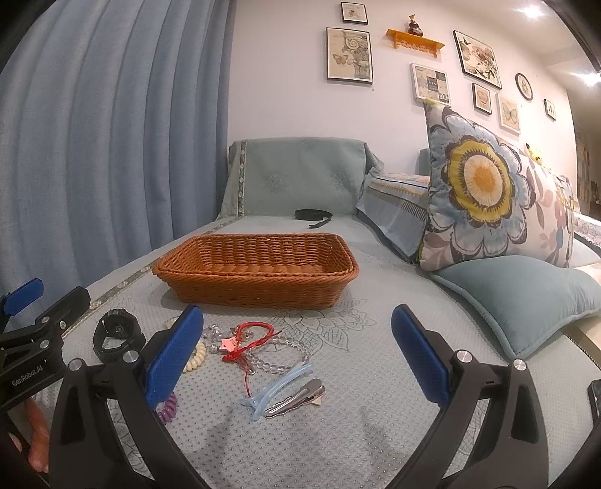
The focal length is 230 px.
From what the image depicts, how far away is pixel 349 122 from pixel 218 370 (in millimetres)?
1441

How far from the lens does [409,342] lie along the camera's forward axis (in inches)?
3.35

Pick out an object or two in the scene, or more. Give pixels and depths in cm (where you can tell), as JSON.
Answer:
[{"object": "floral cushion", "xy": [485, 191], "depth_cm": 33.3}, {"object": "blue hair clip", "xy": [277, 385], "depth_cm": 18.0}, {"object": "silver hair clip", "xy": [297, 401], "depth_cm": 16.3}, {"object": "plain blue cushion", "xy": [526, 301]}, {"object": "brown wicker basket", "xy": [259, 270]}, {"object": "red cord bracelet", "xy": [250, 340]}]

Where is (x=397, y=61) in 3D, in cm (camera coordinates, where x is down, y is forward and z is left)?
(-125.2, 110.8, -67.5)

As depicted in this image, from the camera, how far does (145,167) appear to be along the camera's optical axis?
680 millimetres

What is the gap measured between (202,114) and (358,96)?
94.0 cm

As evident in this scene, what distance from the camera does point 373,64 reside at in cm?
113.6

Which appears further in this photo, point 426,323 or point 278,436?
point 426,323

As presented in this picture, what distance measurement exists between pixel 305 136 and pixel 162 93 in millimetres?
810

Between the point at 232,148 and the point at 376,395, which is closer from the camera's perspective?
the point at 376,395

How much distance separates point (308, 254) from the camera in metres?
0.44

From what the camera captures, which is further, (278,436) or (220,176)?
(220,176)

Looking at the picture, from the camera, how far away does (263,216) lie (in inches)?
46.74

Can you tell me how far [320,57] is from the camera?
3.761 ft

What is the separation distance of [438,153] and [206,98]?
117.5 cm

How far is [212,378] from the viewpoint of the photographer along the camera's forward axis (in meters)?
0.18

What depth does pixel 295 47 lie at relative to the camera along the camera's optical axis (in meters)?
1.13

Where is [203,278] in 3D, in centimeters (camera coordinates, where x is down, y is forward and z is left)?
(4.2, 26.5, 11.8)
